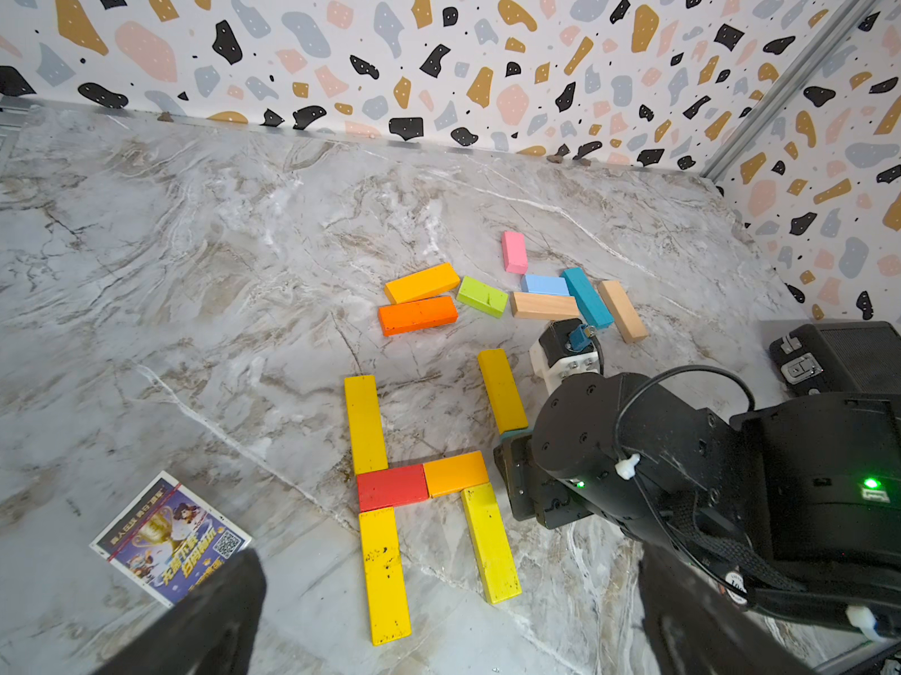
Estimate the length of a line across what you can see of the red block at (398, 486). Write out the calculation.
Real size ~ 5.9 cm
Edges: (358, 493), (425, 482)
Apparent size = sqrt((425 - 358)**2 + (493 - 482)**2) = 68 px
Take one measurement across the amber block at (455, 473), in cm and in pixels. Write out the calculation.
Real size ~ 5.8 cm
Edges: (426, 481), (485, 466)
Apparent size = sqrt((485 - 426)**2 + (481 - 466)**2) = 61 px
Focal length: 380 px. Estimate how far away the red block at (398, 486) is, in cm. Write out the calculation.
Depth = focal length * real size / apparent size = 380 * 5.9 / 68 = 33.0 cm
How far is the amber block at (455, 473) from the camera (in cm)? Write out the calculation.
Depth = focal length * real size / apparent size = 380 * 5.8 / 61 = 36.1 cm
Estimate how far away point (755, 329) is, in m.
0.579
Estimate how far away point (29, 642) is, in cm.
25.0
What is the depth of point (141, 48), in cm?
45.9
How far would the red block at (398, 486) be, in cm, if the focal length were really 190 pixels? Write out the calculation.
Depth = focal length * real size / apparent size = 190 * 5.9 / 68 = 16.5 cm
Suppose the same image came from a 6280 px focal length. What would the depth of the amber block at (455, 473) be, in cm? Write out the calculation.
Depth = focal length * real size / apparent size = 6280 * 5.8 / 61 = 597.1 cm
